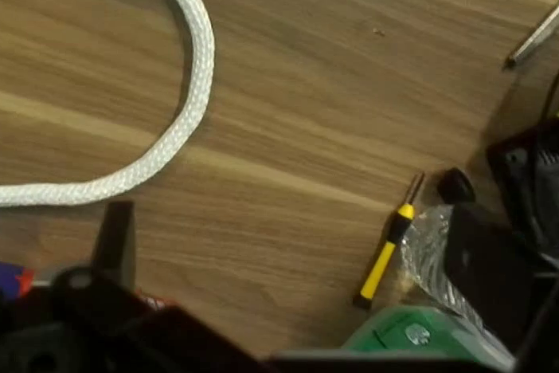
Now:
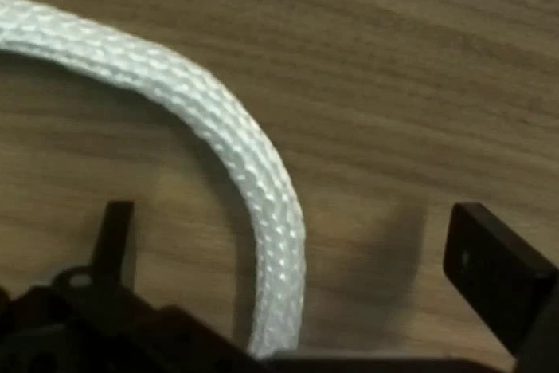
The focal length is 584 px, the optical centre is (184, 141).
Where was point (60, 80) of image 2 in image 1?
out of view
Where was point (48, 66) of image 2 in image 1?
out of view
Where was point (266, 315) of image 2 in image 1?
[202, 89]
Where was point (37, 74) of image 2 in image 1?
out of view
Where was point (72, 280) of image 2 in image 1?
on the gripper
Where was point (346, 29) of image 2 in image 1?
out of view
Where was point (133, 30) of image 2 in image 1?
out of view
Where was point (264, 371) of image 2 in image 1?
on the gripper
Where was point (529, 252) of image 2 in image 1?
on the gripper
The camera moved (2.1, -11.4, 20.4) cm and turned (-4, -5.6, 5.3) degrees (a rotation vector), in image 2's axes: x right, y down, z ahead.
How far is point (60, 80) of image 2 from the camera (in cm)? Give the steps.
Match in image 1: out of view, so can't triangulate
Depth by eye: about 15.4 cm
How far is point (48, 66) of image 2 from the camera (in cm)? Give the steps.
Match in image 1: out of view, so can't triangulate
Depth by eye: about 15.3 cm
